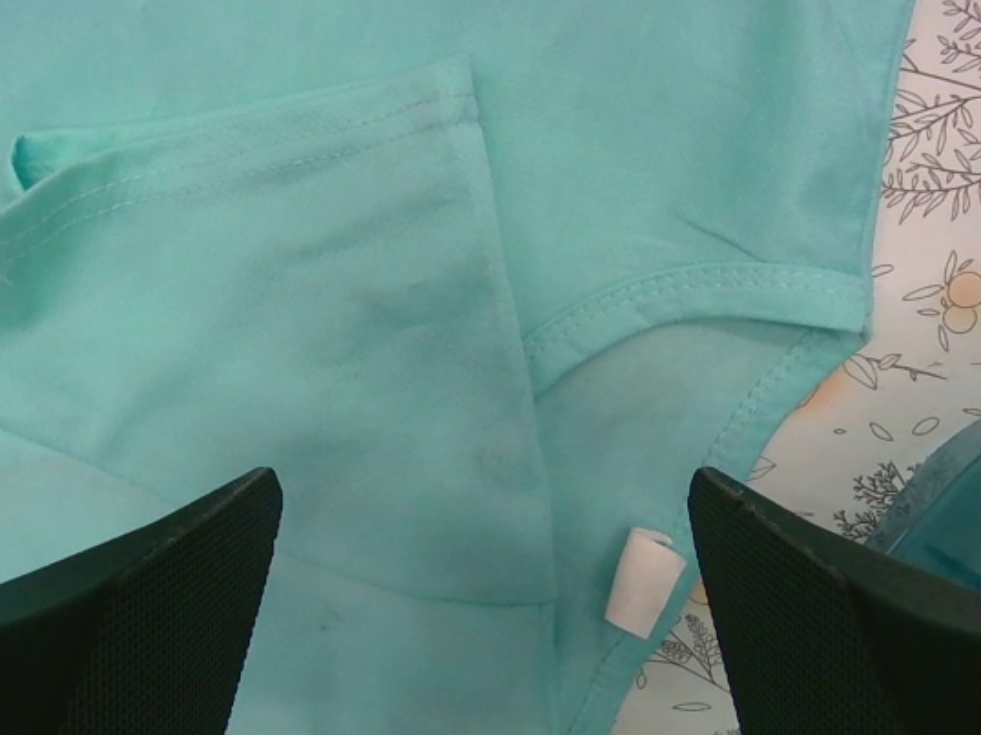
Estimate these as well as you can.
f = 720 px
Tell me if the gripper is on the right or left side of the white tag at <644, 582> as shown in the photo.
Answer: left
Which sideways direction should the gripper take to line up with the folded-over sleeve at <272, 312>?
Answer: left
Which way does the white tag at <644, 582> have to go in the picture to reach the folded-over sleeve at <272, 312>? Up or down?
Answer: up
